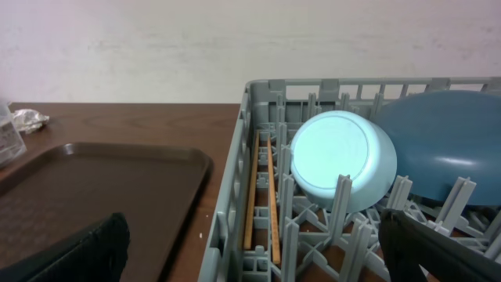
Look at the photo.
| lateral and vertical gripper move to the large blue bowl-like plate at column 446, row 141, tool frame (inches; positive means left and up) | -8.2, -1.6 |
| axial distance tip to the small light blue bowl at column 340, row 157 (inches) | 6.3 |
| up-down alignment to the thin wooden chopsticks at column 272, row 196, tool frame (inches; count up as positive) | -4.9 |
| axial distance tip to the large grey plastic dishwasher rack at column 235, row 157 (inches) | 6.0 |
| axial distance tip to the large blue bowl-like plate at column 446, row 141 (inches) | 6.7 |
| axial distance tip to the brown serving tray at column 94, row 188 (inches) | 9.2 |
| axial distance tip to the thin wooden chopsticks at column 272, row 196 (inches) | 7.4 |
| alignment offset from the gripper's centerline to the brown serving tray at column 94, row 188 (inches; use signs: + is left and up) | +9.0, -5.8 |
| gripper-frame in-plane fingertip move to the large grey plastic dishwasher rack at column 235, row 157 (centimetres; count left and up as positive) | +1.4, -5.0 |
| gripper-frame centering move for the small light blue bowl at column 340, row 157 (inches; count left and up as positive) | -3.7, -2.1 |
